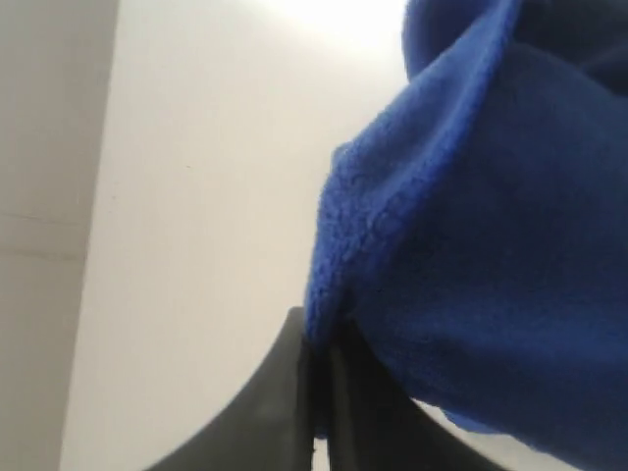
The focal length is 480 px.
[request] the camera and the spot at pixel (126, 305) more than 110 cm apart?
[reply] no
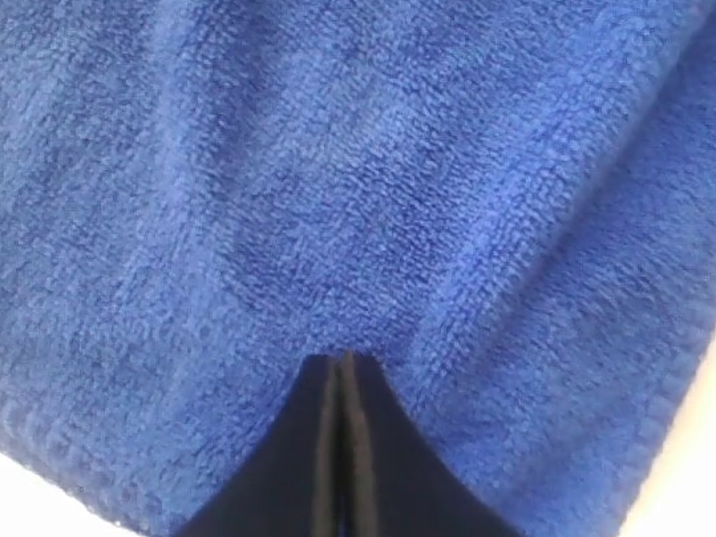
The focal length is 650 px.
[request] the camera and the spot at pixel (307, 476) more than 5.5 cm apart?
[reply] yes
